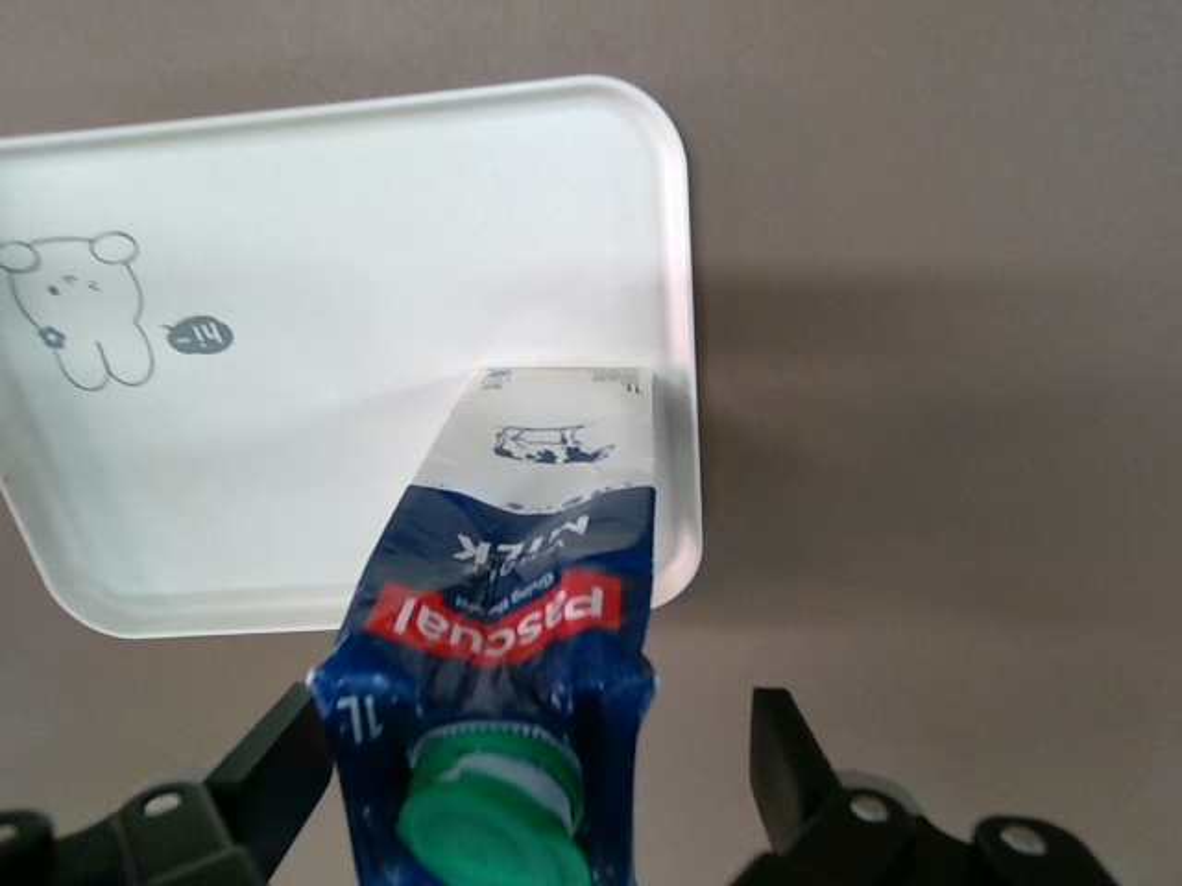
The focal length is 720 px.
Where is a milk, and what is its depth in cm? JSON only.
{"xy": [519, 556], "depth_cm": 15.4}
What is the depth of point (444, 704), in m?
0.119
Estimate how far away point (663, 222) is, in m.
0.270
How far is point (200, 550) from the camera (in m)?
0.336
